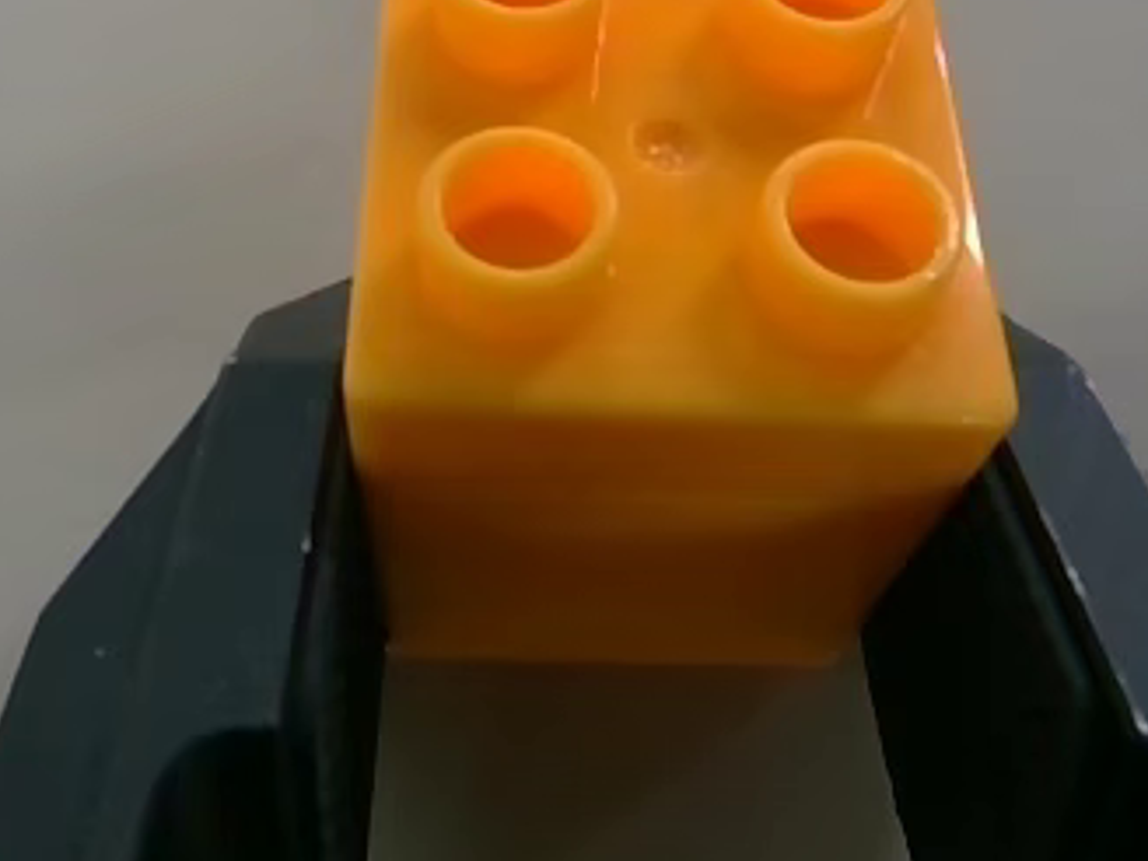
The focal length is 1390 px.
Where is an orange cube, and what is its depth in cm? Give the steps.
Pixel: (680, 369)
Opposite edges: (353, 276), (990, 288)
Apparent size = √((990 - 353)² + (288 - 276)²) = 637 px
Physical size ≈ 3.3 cm
Distance = focal length × physical size / apparent size = 1390 × 3.3 / 637 = 7.2 cm
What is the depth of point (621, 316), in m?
0.069
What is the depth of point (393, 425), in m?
0.069
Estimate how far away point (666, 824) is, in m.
0.080
